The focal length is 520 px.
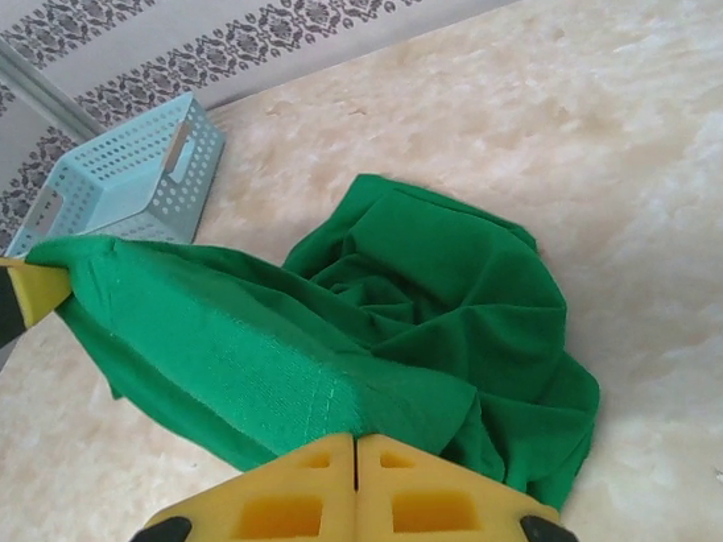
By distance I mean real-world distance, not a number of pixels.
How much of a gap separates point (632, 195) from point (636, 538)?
229 mm

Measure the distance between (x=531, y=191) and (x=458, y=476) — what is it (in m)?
0.39

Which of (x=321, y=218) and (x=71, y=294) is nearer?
(x=71, y=294)

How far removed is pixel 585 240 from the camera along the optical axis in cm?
38.1

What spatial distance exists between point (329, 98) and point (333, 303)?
0.39 m

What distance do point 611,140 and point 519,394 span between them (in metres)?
0.23

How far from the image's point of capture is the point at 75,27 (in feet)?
2.42

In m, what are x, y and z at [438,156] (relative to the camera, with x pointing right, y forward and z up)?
(0.074, 0.503, 0.111)

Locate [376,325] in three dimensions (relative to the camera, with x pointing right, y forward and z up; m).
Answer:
(0.011, 0.368, -0.038)

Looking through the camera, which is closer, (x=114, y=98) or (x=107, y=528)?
(x=107, y=528)

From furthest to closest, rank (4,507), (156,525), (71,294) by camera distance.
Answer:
(4,507) → (71,294) → (156,525)

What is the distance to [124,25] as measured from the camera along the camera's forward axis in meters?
0.72

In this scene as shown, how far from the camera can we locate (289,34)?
68.2 cm

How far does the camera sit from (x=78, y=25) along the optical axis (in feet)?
2.41

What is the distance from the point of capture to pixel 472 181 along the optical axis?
46.5cm

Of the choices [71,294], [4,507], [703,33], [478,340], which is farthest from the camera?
[4,507]

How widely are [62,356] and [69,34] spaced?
18.70 inches

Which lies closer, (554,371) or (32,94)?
(554,371)

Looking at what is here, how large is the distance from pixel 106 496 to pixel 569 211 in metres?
0.48

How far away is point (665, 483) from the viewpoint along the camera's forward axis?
0.28 meters

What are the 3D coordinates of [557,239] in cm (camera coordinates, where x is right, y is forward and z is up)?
(14.7, 39.2, 2.4)

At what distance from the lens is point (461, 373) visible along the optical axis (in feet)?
1.07

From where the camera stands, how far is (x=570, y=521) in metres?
0.29
